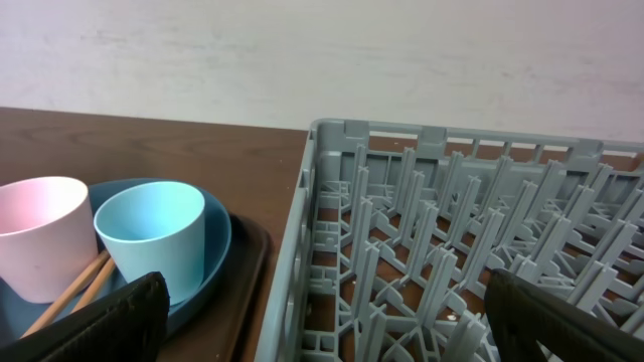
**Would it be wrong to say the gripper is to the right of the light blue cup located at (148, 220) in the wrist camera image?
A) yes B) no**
B)

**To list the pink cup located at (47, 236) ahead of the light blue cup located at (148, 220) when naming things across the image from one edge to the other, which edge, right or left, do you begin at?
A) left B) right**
A)

